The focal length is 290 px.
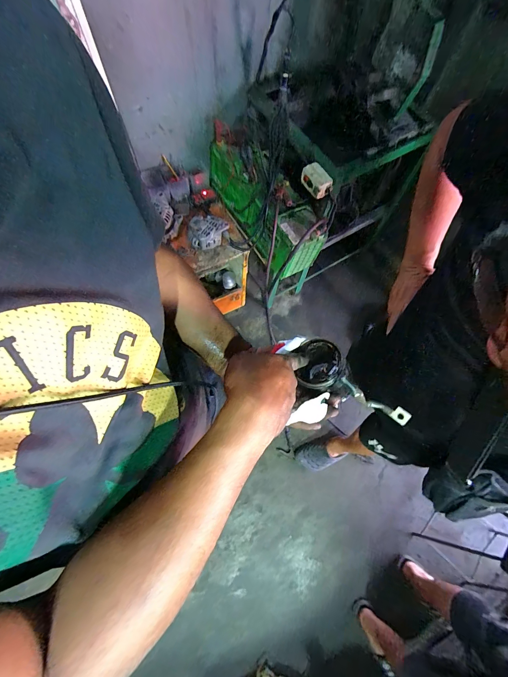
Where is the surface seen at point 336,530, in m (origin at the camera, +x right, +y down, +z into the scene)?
(0.376, 0.874, 1.309)

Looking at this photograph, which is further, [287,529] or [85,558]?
[287,529]

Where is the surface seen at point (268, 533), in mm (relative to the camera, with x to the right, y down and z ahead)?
(65, 870, 1283)

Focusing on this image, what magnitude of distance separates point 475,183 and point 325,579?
147.6 cm

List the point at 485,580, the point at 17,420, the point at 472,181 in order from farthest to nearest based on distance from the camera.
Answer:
the point at 485,580 → the point at 472,181 → the point at 17,420

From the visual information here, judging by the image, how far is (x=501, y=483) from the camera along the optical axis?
48.5 centimetres

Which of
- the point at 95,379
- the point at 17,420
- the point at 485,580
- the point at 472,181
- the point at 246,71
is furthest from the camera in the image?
the point at 485,580

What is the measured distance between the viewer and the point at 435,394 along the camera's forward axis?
0.741 m

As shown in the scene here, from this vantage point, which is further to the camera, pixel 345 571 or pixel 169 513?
pixel 345 571

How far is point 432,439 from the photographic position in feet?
2.399

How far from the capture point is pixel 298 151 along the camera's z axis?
45.09 inches

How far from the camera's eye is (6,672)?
0.555ft

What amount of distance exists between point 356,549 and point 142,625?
1.387m

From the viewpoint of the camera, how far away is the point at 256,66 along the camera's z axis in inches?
39.54

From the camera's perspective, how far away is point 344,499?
136.6cm

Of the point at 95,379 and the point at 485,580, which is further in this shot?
the point at 485,580

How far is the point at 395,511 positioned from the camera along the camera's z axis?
1324mm

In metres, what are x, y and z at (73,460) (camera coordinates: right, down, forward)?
(-0.139, 0.094, 0.222)

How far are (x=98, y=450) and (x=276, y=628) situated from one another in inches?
55.82

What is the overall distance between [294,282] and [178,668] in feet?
5.872

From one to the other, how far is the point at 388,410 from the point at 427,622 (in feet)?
4.114

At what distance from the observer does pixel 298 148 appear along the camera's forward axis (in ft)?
3.719

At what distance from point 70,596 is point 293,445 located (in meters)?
1.251
